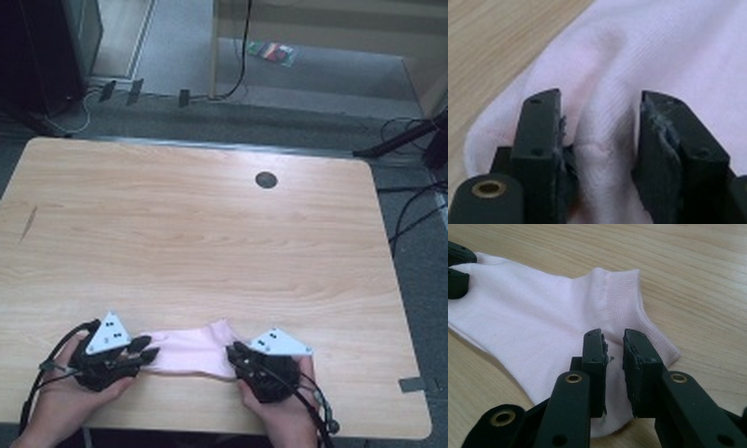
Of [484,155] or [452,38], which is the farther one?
[452,38]

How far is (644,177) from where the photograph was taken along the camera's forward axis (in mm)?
91

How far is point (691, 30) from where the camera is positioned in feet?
0.408

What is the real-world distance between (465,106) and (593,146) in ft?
0.153

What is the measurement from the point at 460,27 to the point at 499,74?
0.023 m

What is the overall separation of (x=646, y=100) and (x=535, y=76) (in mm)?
29

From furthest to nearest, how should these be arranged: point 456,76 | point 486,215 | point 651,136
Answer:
point 456,76 → point 651,136 → point 486,215

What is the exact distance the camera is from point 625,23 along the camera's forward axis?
112 mm

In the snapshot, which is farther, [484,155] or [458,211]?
[484,155]

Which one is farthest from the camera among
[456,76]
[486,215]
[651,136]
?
[456,76]

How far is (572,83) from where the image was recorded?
10.2 centimetres

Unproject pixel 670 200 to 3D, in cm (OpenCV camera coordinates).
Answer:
(1.3, 1.7, 7.7)

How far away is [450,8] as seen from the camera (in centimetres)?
13.4

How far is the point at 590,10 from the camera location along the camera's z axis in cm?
14.2

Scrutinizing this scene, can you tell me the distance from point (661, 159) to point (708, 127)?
0.111ft

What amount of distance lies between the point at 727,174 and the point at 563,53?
5.2 cm

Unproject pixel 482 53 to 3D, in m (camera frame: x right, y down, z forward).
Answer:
(-0.036, -0.018, 0.127)

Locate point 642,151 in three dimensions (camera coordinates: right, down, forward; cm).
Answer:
(1.0, 0.9, 9.3)

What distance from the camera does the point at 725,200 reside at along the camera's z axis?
0.070m

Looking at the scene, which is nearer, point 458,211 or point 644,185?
point 458,211

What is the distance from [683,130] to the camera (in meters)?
0.081

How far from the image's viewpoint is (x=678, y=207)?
0.075 meters
